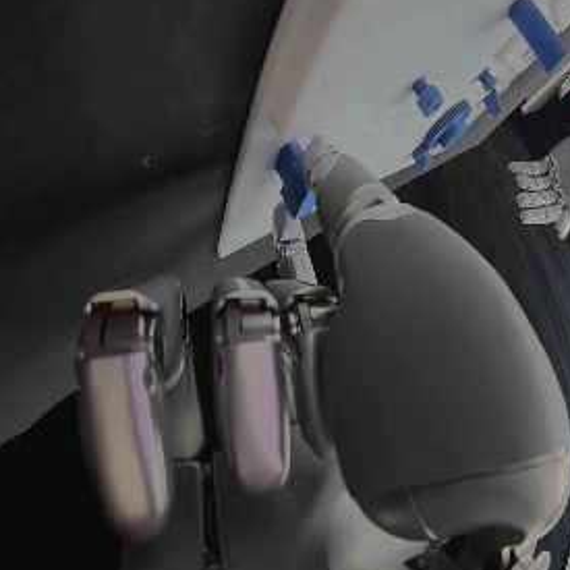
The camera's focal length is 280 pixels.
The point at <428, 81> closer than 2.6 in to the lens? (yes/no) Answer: No
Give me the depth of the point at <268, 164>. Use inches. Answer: 5.2
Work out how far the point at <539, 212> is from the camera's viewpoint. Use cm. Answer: 29.0
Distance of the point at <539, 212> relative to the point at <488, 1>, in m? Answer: 0.360
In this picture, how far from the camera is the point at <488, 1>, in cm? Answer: 7.5
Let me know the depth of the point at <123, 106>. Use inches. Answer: 2.8
